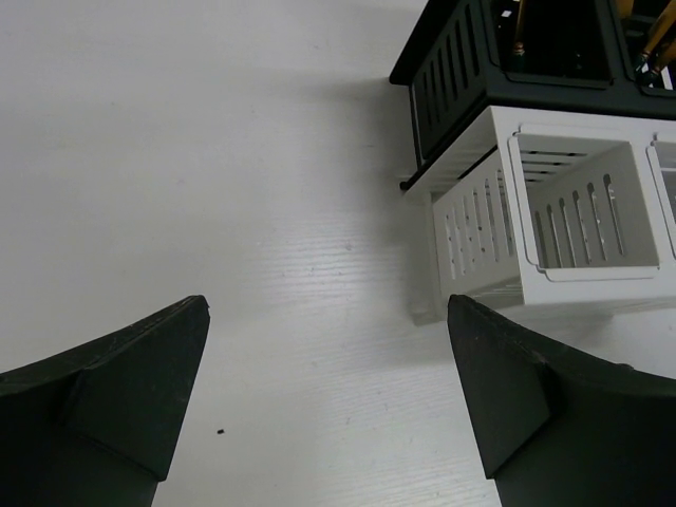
camera depth of the spot at pixel (255, 477) (m) = 0.266
the white caddy near (481, 222) z-depth (m) = 0.248
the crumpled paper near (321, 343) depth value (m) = No crumpled paper in this image.
